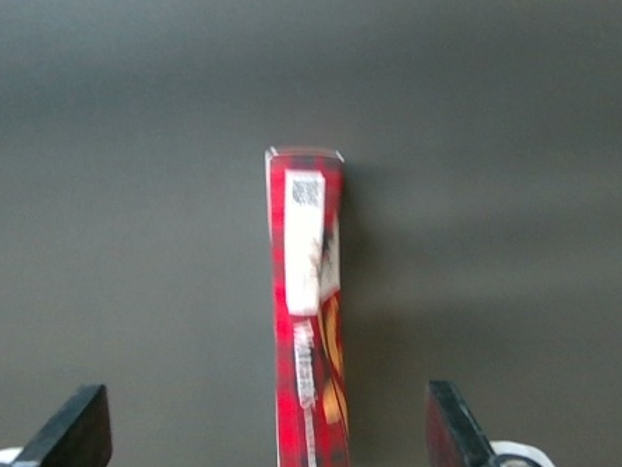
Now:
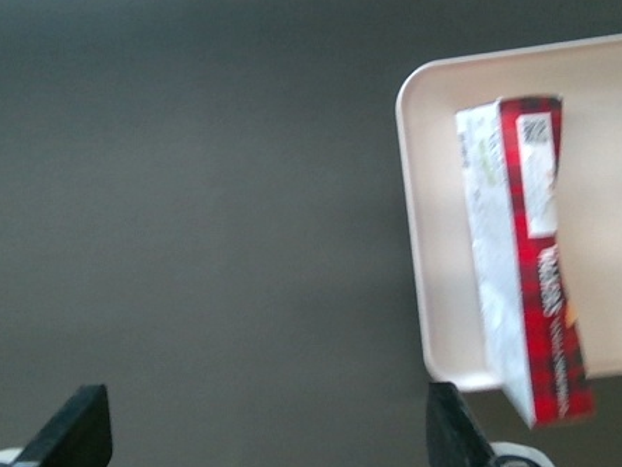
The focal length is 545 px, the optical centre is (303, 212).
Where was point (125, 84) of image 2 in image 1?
[359, 116]
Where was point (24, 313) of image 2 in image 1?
[236, 380]
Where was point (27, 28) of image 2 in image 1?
[247, 57]
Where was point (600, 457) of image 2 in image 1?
out of view
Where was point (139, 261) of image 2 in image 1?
[373, 316]
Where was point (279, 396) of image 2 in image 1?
out of view
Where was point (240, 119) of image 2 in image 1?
[490, 152]
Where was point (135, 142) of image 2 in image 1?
[370, 180]
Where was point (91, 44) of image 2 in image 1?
[321, 72]
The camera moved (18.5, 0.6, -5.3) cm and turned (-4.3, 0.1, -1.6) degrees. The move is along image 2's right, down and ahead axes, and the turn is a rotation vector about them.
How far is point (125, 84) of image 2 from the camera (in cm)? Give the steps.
In image 1: (359, 116)
Lens distortion: small
Corrected for the turn = (359, 116) rotated by (4.3, -0.1, 1.6) degrees = (362, 75)
Shift in x = 362 - 125 = 237 px
Pixels from centre = 362 - 303 = 59 px
Depth = (focal length * move right - pixels from centre * move ahead) / shift = (545 * 18.5 - 59 * (-5.3)) / 237 = (10082.5 - (-312.7)) / 237 = 10395.2 / 237 = 43.9 cm
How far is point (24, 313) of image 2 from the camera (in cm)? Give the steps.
In image 1: (236, 380)
Lens distortion: small
Corrected for the turn = (236, 380) rotated by (4.3, -0.1, 1.6) degrees = (232, 334)
Shift in x = 232 - 24 = 208 px
Pixels from centre = 232 - 303 = -71 px
Depth = (focal length * move right - pixels from centre * move ahead) / shift = (545 * 18.5 - (-71) * (-5.3)) / 208 = (10082.5 - 376.3) / 208 = 9706.2 / 208 = 46.7 cm
